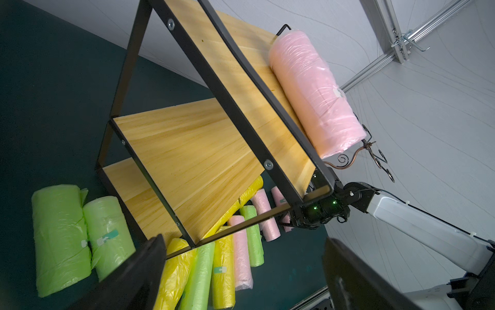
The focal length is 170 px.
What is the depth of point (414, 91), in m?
0.67
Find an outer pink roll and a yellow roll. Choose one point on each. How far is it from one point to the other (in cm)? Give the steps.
Outer pink roll: at (334, 129), depth ≈ 16.2 cm
Yellow roll: at (178, 267), depth ≈ 30.8 cm
Difference across the image ≈ 29.5 cm
Depth difference = 30.8 - 16.2 = 14.6 cm
Straight-line distance = sqrt(difference across the image^2 + depth difference^2) = sqrt(29.5^2 + 14.6^2) = 32.9 cm
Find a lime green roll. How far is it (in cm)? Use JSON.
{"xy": [112, 246], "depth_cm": 27.0}
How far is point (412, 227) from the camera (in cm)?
36.8
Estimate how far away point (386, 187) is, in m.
0.68
